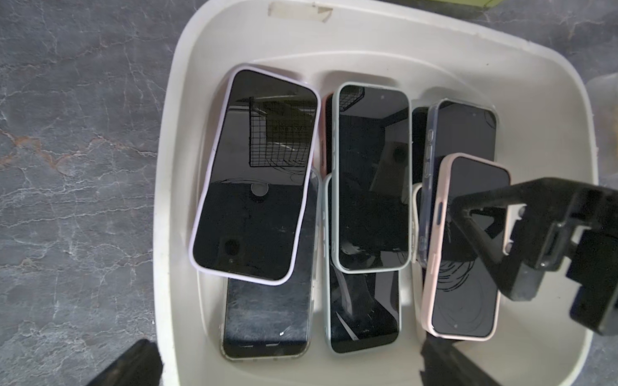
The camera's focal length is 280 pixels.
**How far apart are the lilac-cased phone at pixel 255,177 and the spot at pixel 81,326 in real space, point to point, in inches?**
6.6 inches

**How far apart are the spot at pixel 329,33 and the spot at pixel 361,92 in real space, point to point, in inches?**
2.1 inches

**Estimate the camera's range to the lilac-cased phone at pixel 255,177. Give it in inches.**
8.2 inches

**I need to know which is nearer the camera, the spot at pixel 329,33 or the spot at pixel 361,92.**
The spot at pixel 329,33

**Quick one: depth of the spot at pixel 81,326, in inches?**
7.8 inches

